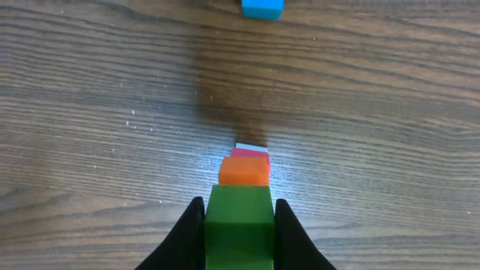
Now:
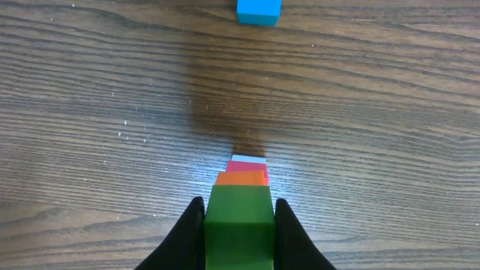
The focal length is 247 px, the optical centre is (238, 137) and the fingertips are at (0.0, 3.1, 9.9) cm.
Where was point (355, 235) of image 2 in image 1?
[353, 222]
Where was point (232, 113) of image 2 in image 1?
[235, 104]
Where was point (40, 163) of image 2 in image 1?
[51, 150]
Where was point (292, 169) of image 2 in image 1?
[292, 158]
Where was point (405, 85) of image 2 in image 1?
[402, 78]
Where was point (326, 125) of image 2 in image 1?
[326, 116]
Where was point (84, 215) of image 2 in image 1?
[93, 201]
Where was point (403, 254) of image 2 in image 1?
[398, 241]
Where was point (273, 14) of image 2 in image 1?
[276, 7]
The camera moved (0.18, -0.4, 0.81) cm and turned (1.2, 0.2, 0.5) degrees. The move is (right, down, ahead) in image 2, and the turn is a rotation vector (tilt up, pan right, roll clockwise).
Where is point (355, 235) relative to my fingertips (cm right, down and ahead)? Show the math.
In image 1: (353, 222)
Lens distortion: small
Corrected for the turn = (353, 222) rotated by (-1.2, -0.2, -0.5) degrees = (354, 227)
Parallax in y = 227 − 235 = -8 px, too small to triangulate
Depth ≈ 20.1 cm
Right of the camera = (x − centre x) × depth / focal length = (355 − 238) × 20.1 / 247 = 9.5 cm
Down from the camera = (y − centre y) × depth / focal length = (235 − 137) × 20.1 / 247 = 8.0 cm
Offset = (right, down, depth) − fingertips = (9.5, 8.0, 20.1) − (0.0, 3.1, 9.9) = (9.5, 4.9, 10.2) cm
Is that point where the fingertips would close? no
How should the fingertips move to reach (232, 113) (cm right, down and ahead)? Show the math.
In image 1: (235, 104)
Lens distortion: small
Corrected for the turn = (235, 104) rotated by (-1.2, -0.2, -0.5) degrees = (234, 109)
Parallax in y = 109 − 113 = -4 px, too small to triangulate
Depth ≈ 18.4 cm
Right of the camera = (x − centre x) × depth / focal length = (232 − 238) × 18.4 / 247 = -0.4 cm
Down from the camera = (y − centre y) × depth / focal length = (113 − 137) × 18.4 / 247 = -1.8 cm
Offset = (right, down, depth) − fingertips = (-0.4, -1.8, 18.4) − (0.0, 3.1, 9.9) = (-0.4, -4.9, 8.5) cm
Is that point where the fingertips would close? no
